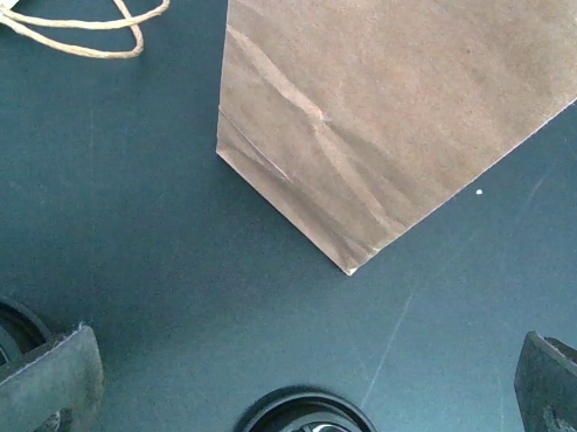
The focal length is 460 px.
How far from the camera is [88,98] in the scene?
0.298m

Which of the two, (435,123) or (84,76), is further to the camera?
(84,76)

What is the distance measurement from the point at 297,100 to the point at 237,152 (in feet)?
0.291

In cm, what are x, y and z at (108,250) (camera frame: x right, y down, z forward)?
(-10.4, 2.0, 26.8)

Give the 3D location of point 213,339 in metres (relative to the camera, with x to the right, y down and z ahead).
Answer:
(-0.042, 0.070, 0.263)

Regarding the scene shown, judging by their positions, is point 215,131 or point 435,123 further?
point 215,131

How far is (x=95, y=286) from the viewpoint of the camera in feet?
0.854

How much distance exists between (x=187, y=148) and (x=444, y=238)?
18.5 centimetres

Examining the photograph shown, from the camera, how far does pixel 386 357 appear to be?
0.912ft

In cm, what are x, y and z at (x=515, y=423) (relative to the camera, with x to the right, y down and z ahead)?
(14.1, 12.9, 28.0)

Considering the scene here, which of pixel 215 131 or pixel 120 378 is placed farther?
pixel 215 131

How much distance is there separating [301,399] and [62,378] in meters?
0.195

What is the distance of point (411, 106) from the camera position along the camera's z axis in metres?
0.153

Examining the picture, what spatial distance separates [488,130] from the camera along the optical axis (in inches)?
5.40

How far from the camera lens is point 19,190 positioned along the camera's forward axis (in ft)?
0.885

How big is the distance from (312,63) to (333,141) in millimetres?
36

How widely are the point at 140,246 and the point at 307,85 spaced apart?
0.484ft

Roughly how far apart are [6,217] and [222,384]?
0.506ft

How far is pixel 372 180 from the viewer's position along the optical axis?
0.195 metres

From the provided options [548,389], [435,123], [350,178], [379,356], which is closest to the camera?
[548,389]

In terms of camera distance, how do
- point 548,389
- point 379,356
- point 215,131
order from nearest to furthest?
point 548,389 < point 379,356 < point 215,131

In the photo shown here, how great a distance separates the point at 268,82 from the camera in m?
0.202

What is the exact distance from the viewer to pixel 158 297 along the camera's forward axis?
26.5 cm
